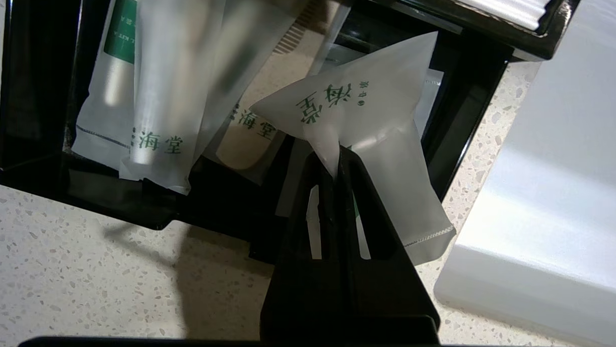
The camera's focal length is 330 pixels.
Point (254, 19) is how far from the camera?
16.6 cm

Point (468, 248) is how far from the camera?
24.1 cm

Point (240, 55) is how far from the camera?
17.2 cm

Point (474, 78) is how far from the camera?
16.8 cm

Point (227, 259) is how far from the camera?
21.5 cm

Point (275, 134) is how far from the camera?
17.8 cm

